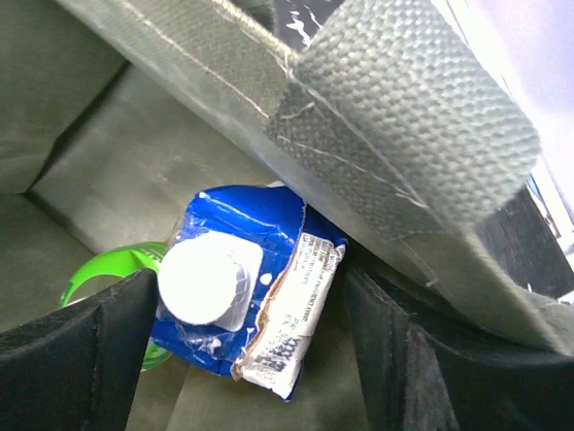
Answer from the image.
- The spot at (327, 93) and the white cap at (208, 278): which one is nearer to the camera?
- The closer one is the spot at (327, 93).
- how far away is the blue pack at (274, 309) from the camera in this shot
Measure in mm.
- 137 mm, roughly.
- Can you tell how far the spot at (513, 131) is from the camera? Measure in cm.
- Estimated at 6.5 cm.
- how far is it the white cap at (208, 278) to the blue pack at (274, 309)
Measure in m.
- Straight line: 0.025 m.
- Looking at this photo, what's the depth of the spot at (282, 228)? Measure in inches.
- The camera is 5.4 in from the spot at (282, 228).
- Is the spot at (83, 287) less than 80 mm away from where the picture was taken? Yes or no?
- No
